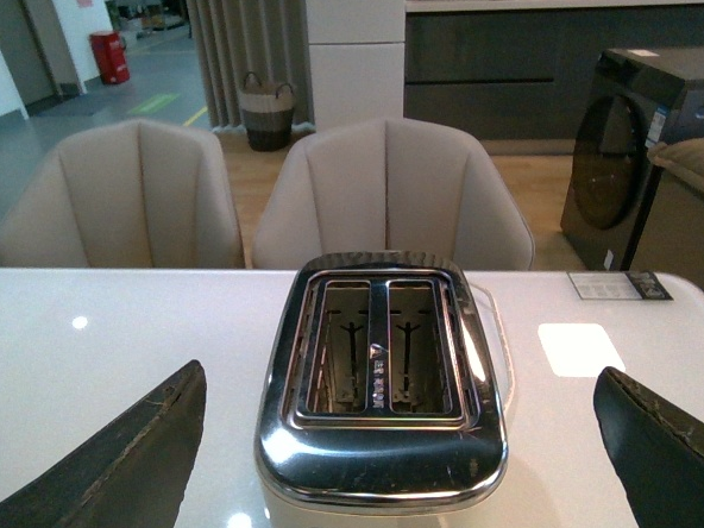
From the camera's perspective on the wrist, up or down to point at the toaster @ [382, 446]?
Down

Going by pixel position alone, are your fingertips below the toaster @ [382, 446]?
No

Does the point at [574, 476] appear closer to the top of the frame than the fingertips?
No

